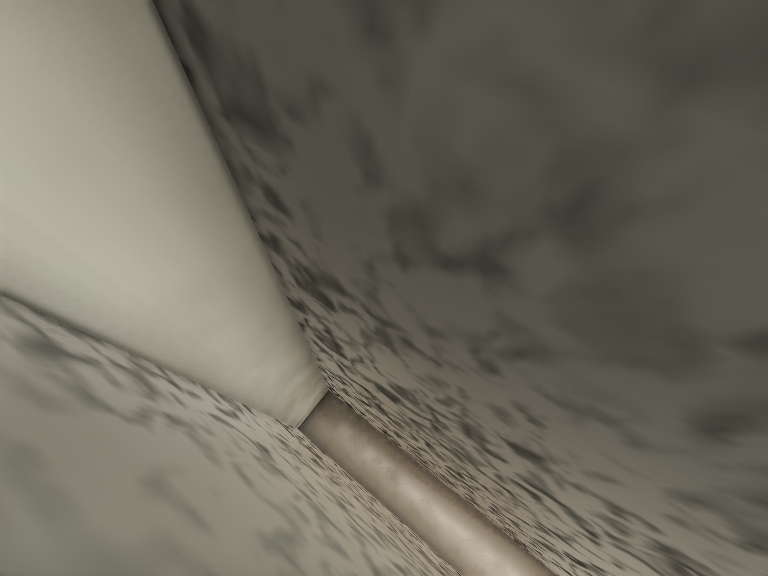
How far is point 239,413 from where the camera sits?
9.89 inches

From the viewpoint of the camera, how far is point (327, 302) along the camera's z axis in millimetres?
207

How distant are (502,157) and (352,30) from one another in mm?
44

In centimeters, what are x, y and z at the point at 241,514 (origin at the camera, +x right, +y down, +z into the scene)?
(-4.8, 7.7, 9.4)

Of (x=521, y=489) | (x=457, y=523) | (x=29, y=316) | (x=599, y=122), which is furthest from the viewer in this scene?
(x=457, y=523)

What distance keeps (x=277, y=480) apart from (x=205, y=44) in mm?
204

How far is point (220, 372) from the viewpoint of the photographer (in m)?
0.25

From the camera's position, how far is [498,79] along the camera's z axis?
0.174 ft

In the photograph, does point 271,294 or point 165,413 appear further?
point 271,294

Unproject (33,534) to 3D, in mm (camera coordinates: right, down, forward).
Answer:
(-53, 37, 42)

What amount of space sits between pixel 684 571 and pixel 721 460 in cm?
14.9

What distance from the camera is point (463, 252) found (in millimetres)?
89

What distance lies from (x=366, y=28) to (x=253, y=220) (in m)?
0.15

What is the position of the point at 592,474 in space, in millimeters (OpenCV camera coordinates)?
(108, 97, 144)

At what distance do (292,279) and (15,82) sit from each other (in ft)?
0.50

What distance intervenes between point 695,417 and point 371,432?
60.7 cm

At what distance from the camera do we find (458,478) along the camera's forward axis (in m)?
0.41

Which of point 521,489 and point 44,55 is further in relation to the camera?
point 521,489

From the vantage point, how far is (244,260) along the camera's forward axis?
0.643 feet

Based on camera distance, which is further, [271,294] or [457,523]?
[457,523]

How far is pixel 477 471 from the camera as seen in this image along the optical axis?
30.2 cm

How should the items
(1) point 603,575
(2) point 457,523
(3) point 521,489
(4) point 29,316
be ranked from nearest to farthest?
(4) point 29,316
(3) point 521,489
(1) point 603,575
(2) point 457,523

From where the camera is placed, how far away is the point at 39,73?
8.3cm
